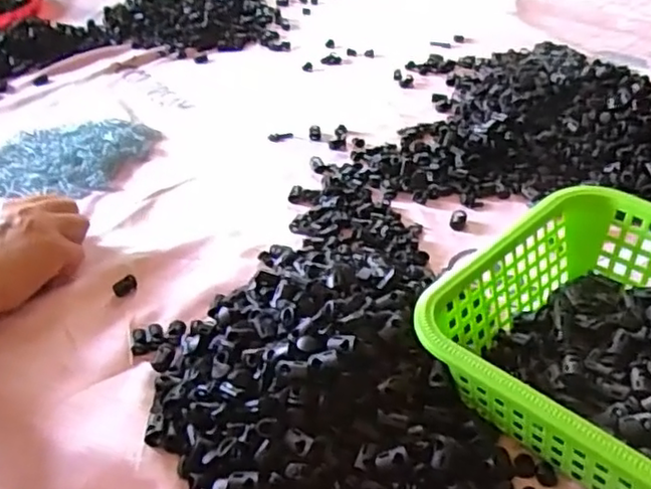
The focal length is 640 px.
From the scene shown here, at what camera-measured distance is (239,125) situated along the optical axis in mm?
767

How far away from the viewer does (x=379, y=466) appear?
1.234 ft

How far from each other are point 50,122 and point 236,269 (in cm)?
37.9

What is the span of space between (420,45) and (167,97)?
35.8 cm

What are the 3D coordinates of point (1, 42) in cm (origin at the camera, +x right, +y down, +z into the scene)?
(-47.5, -29.5, 94.3)

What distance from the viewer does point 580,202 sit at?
492mm

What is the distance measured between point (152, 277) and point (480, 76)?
19.64 inches

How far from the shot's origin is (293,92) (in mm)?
829

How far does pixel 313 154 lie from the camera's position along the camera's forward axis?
697 millimetres

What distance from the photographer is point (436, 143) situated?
68.3 cm

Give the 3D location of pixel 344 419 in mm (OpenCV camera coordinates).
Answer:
(12, 108, 399)

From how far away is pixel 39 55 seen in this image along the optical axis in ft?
3.071

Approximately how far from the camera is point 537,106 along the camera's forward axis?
681 mm

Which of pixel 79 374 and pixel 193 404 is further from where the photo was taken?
pixel 79 374

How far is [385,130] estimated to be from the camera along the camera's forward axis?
2.415 feet

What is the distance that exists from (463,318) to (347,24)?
68.2 centimetres

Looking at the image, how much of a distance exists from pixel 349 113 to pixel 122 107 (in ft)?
0.938

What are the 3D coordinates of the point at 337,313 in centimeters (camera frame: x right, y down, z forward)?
(0.8, 4.6, 43.0)

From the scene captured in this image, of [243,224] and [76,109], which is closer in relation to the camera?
[243,224]

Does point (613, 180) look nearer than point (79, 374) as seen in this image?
No

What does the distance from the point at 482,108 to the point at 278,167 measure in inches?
9.38

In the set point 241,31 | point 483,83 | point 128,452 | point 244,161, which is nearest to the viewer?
point 128,452

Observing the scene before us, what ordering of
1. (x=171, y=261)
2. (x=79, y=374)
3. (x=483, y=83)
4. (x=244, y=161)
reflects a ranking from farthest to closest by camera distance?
(x=483, y=83), (x=244, y=161), (x=171, y=261), (x=79, y=374)
